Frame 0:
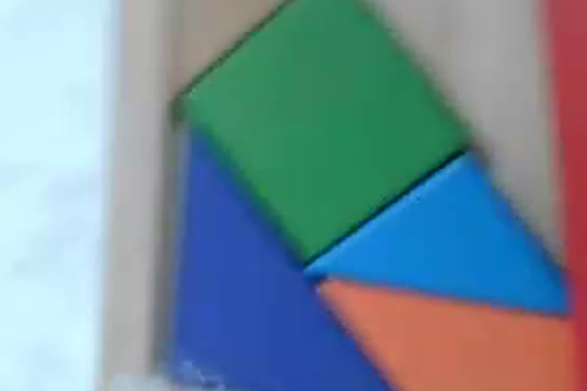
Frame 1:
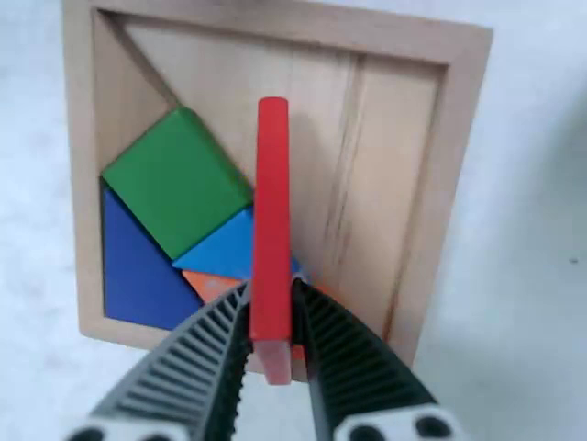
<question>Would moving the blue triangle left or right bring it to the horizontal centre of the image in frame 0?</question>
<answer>left</answer>
